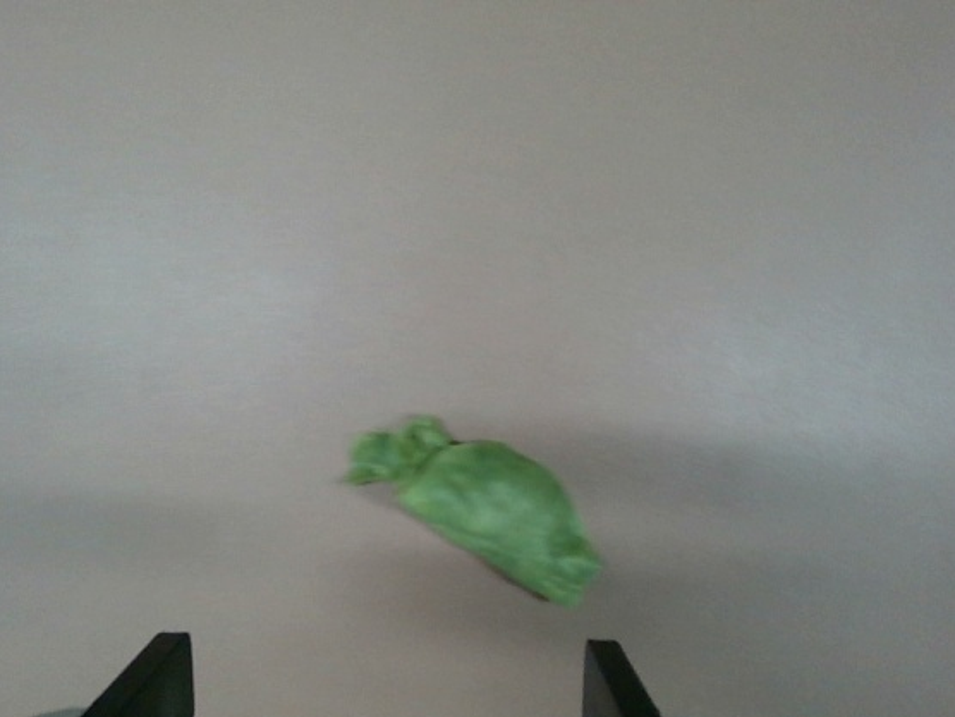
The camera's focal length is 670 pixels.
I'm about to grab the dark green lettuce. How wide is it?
~5.3 centimeters.
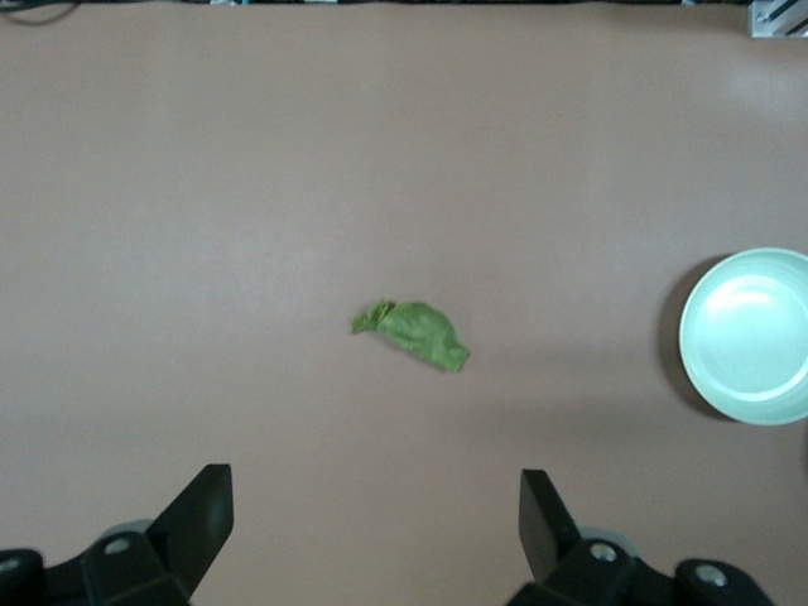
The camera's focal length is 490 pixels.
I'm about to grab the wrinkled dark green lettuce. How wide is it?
~5.9 centimeters.
